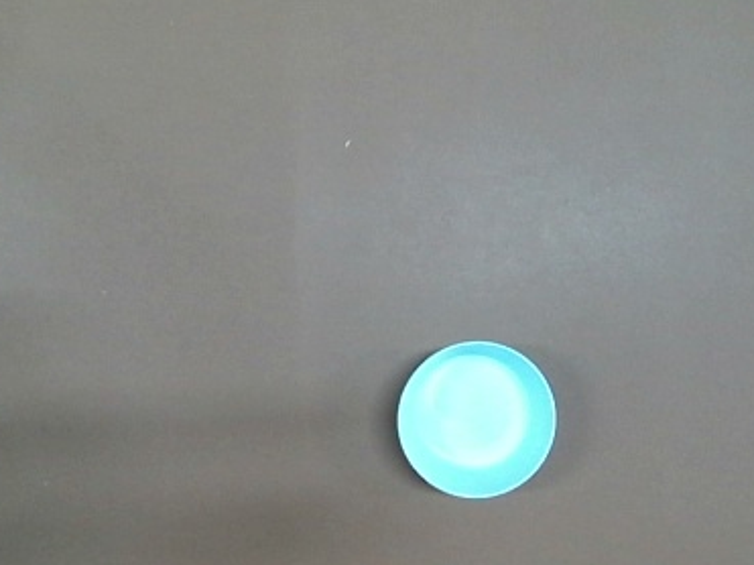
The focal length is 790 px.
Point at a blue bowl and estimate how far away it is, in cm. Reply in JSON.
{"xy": [476, 411], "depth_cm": 63.4}
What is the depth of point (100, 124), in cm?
61.9
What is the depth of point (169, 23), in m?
0.61
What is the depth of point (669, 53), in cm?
60.9
